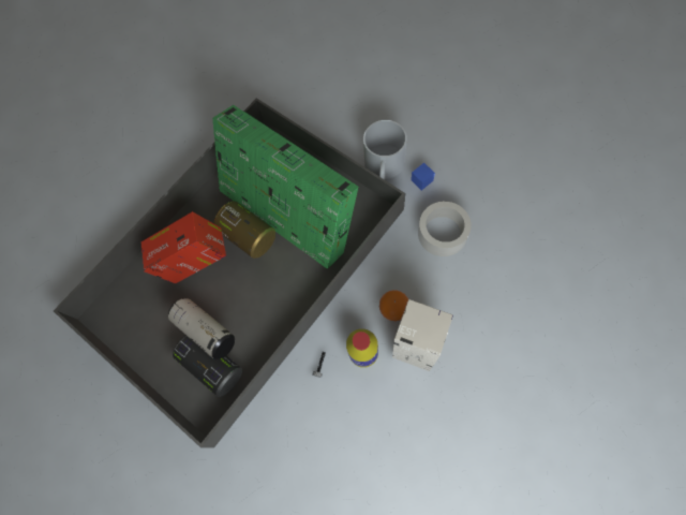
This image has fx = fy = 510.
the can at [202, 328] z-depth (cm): 90
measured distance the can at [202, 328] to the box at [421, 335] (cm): 39
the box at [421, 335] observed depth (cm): 79
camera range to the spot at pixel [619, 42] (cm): 118
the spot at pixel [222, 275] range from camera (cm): 105
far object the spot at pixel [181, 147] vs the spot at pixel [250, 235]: spot at pixel [181, 147]
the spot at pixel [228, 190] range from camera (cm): 107
